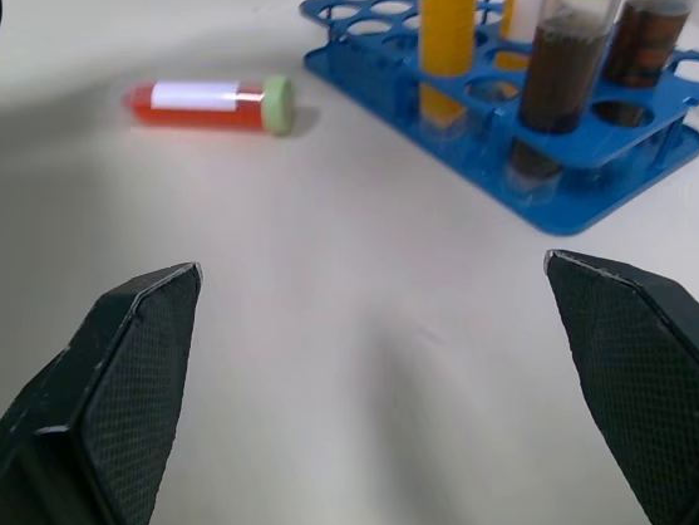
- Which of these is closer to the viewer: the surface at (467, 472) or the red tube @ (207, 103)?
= surface at (467, 472)
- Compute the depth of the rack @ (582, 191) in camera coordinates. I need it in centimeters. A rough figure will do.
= 26
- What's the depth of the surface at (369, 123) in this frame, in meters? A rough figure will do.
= 0.32
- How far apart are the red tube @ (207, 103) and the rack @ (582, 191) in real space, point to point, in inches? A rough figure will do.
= 9
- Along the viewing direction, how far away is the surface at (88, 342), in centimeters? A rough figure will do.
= 6
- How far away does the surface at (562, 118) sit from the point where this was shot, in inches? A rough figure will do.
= 9
